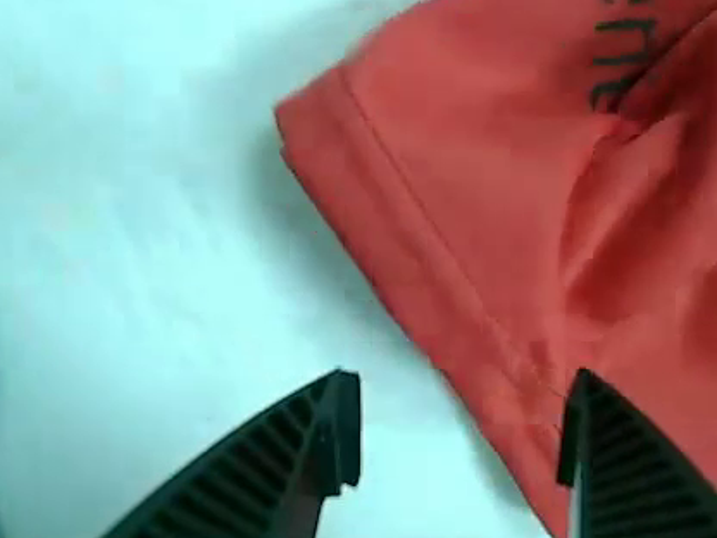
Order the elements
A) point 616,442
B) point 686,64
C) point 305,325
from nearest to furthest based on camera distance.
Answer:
point 616,442 < point 686,64 < point 305,325

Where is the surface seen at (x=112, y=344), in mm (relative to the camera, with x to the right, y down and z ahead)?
(-68, 21, 220)

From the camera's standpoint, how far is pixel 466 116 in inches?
6.95

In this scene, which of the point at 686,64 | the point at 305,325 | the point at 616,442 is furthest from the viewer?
the point at 305,325

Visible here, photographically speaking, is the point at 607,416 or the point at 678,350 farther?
the point at 678,350

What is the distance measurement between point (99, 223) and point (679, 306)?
0.500 feet

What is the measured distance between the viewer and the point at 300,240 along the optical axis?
20.5cm

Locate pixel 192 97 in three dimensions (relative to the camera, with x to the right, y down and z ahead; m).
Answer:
(-0.040, -0.041, 0.191)

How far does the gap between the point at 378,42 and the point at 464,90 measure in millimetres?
23

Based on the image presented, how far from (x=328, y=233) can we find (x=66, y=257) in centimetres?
6.9

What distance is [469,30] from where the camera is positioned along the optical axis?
0.174 metres

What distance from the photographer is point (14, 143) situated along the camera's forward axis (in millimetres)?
198

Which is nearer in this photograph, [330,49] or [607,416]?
[607,416]

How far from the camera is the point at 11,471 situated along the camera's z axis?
23.8 cm

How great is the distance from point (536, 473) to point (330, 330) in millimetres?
71

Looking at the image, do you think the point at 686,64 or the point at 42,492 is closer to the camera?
the point at 686,64

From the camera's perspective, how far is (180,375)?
22.3 centimetres

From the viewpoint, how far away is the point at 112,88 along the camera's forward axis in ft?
0.628

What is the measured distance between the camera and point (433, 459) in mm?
231

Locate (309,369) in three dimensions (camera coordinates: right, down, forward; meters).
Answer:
(-0.014, 0.029, 0.220)

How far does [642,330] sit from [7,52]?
17.1cm

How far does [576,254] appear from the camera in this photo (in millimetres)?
192

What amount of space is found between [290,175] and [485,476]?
10.9 centimetres
